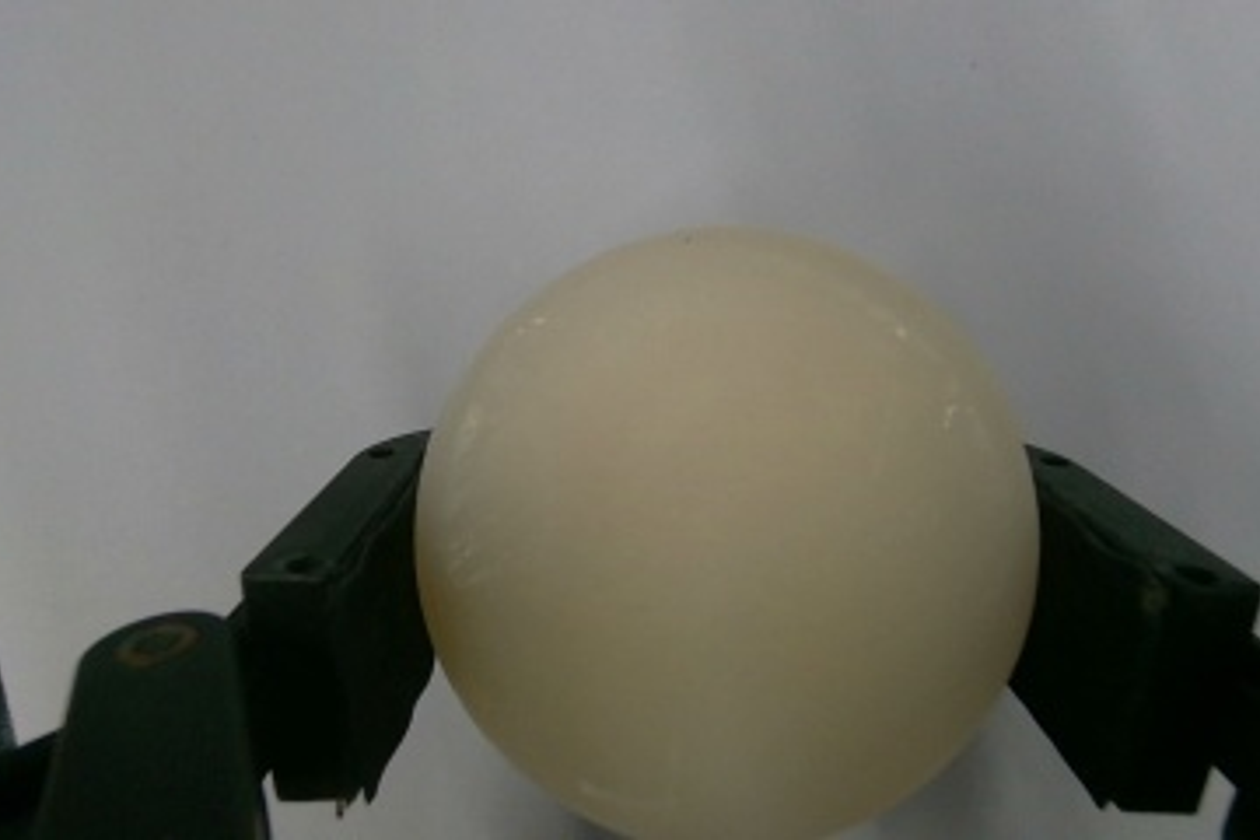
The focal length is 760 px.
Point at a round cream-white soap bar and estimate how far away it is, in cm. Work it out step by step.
Location: (729, 505)
Opposite edges: (418, 533), (1034, 533)
Apparent size = 1034 - 418 = 616 px
Actual size: about 6.3 cm
Distance from the camera = focal length * actual size / apparent size = 760 * 6.3 / 616 = 7.8 cm
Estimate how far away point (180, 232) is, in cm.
11.8
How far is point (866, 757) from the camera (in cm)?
7.3
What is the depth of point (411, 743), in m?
0.112
